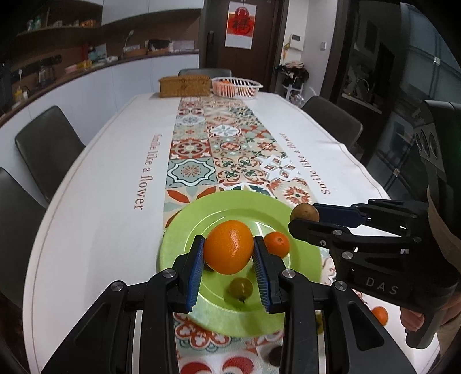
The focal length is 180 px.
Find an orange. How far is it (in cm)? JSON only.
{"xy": [228, 247], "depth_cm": 10.3}
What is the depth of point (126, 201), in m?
0.28
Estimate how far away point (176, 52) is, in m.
1.24
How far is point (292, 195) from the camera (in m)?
0.33
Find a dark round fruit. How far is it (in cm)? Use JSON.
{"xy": [241, 287], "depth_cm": 17.8}
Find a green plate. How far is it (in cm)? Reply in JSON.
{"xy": [219, 313], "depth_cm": 16.6}
